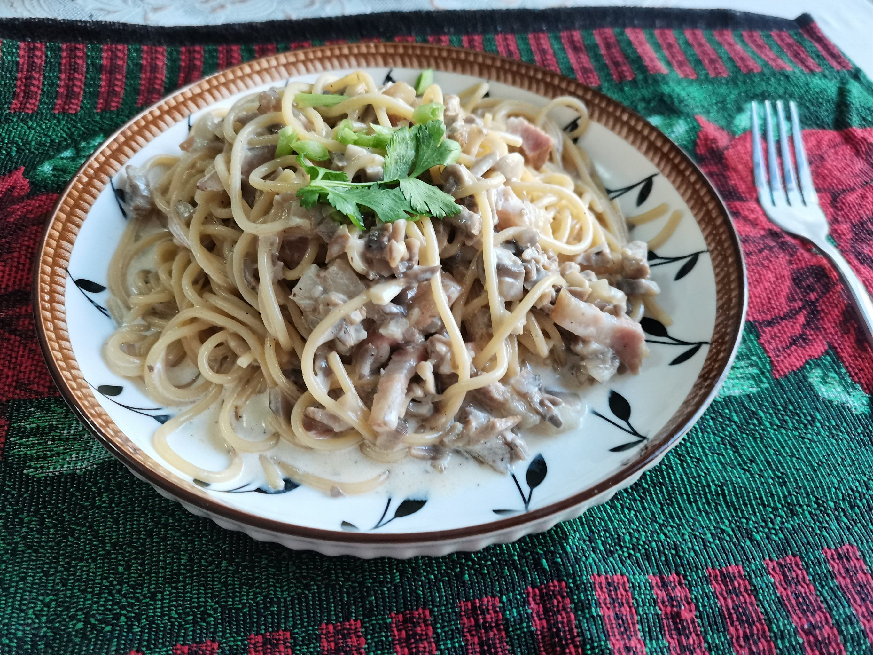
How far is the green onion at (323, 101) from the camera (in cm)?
23.3
